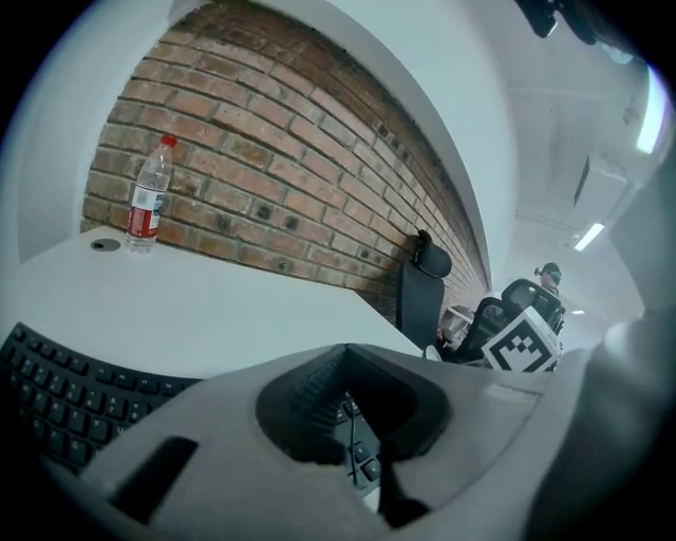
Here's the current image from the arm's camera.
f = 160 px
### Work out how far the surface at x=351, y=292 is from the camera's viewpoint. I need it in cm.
about 59.1 cm

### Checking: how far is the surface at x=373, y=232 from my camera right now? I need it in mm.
about 565 mm

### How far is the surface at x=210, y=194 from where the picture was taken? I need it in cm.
about 28.2 cm

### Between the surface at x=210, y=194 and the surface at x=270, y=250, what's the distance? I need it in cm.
about 20.2 cm

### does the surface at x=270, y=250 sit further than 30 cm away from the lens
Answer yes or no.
yes

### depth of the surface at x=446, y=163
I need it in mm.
about 544 mm

